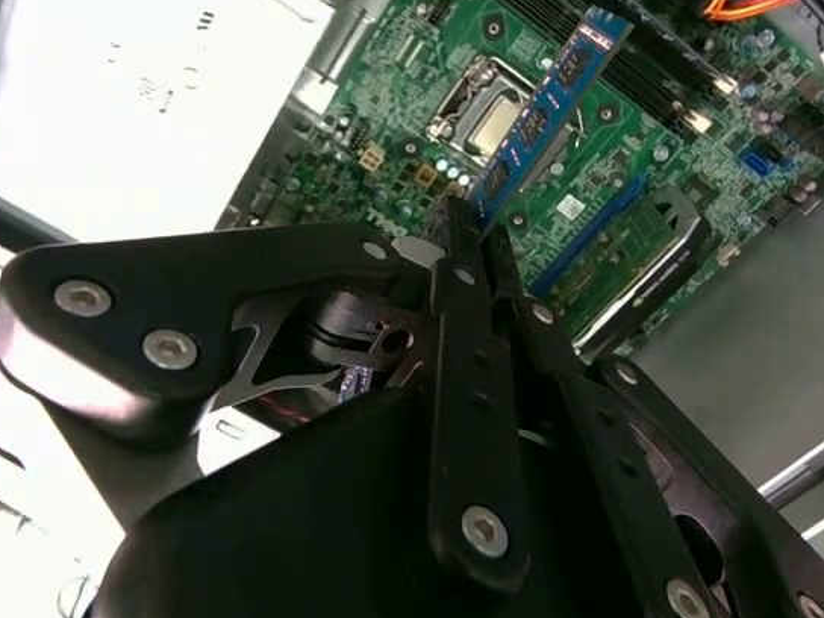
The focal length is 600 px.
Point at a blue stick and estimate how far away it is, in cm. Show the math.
Pixel: (547, 103)
Endpoints: (480, 213), (612, 14)
Size in pixels = √((612 - 480)² + (213 - 14)²) = 239 px
Actual size ≈ 5.8 cm
Distance from the camera = focal length · actual size / size in pixels = 600 · 5.8 / 239 = 14.6 cm
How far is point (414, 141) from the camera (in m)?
0.33
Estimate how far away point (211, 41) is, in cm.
17.1
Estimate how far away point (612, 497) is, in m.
0.08
